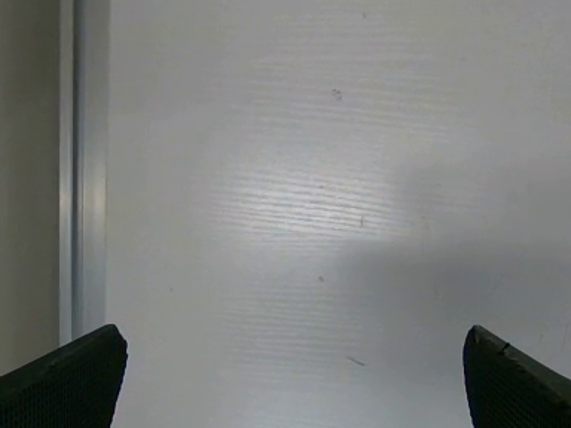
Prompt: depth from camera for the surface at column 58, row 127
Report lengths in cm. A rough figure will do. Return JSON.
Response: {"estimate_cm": 42}

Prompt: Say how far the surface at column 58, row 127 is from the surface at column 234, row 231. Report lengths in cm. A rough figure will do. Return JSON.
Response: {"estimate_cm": 15}

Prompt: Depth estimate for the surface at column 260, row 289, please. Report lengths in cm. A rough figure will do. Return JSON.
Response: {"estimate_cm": 38}

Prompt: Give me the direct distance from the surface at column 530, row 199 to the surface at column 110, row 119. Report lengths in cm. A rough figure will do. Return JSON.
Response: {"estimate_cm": 28}

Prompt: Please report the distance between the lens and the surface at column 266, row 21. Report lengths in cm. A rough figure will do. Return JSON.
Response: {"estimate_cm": 38}

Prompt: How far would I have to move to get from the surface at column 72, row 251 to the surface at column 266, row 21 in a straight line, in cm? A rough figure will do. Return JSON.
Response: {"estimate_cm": 21}

